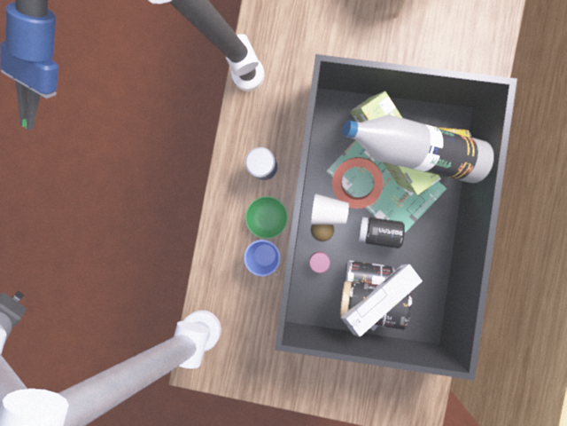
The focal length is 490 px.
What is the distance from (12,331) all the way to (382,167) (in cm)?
186.8

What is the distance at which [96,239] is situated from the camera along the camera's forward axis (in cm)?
217.1

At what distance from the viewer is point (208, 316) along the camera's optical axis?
3.895 feet

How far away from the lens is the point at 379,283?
3.677 feet

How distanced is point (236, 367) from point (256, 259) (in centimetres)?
27.2

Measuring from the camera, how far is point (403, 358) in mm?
1015

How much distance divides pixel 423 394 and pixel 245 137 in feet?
2.50

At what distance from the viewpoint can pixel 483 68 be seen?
3.905ft

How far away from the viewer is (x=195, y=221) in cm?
215.1

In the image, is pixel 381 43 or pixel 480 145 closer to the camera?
pixel 480 145

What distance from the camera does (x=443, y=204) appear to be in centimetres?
119.2

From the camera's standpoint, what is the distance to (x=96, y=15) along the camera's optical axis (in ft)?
7.12

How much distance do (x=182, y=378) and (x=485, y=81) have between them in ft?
3.17

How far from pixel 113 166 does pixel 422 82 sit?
1.53 meters

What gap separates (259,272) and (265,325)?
0.15m

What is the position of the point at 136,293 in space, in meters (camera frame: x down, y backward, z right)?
(0.352, -2.163, -0.643)

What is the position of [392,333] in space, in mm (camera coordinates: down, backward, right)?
(291, -1197, 264)

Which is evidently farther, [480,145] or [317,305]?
[317,305]

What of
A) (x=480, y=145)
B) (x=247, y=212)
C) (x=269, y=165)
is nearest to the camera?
(x=480, y=145)

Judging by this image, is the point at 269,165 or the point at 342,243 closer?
the point at 269,165

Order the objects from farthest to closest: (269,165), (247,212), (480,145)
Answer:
(247,212) > (269,165) > (480,145)

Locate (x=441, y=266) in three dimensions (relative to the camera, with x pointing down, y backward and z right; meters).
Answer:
(0.130, -1.192, 0.382)

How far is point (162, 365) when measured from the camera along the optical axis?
0.89 m
